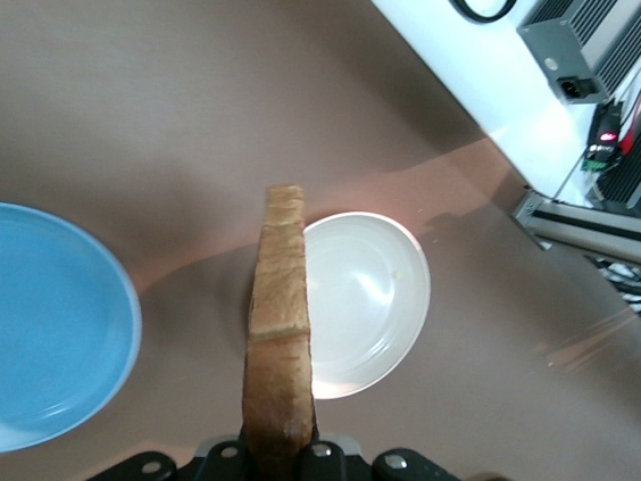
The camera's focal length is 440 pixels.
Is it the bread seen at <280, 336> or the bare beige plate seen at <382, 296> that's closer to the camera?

The bread.

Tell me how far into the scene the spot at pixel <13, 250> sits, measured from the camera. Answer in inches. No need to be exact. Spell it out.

Thirteen inches.

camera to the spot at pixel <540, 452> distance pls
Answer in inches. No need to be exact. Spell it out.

Twenty-eight inches.

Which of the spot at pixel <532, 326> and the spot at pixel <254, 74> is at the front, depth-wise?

The spot at pixel <254, 74>.

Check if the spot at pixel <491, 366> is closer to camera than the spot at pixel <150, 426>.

No.

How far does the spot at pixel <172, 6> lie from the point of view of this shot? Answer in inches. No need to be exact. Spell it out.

Thirteen inches.

